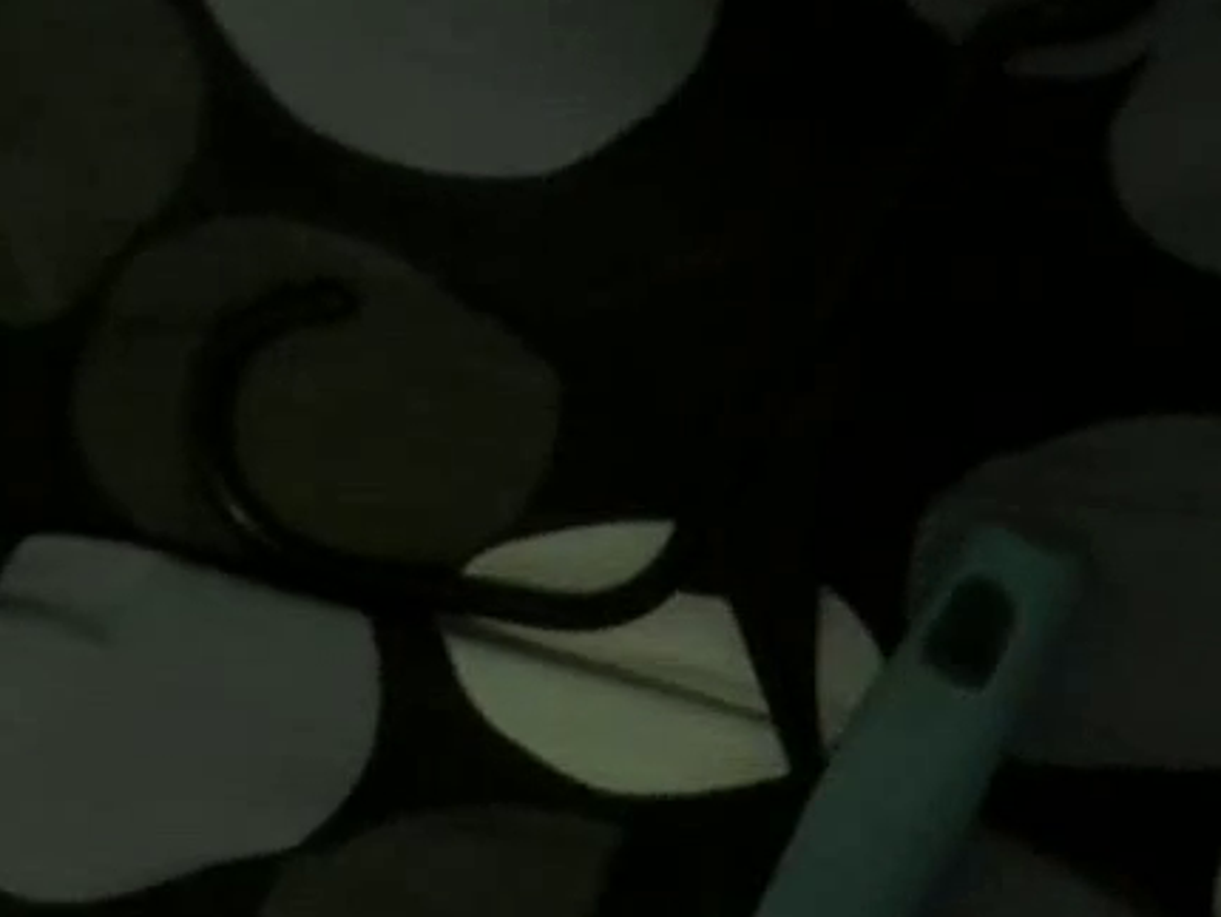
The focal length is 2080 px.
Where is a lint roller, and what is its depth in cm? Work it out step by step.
Pixel: (884, 887)
Edge pixels: (799, 823), (941, 887)
Apparent size = √((941 - 799)² + (887 - 823)²) = 156 px
Real size ≈ 2.8 cm
Distance = focal length · real size / apparent size = 2080 · 2.8 / 156 = 37.3 cm
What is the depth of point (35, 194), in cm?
36.2
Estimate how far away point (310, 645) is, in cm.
37.3
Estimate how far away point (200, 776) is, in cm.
37.8
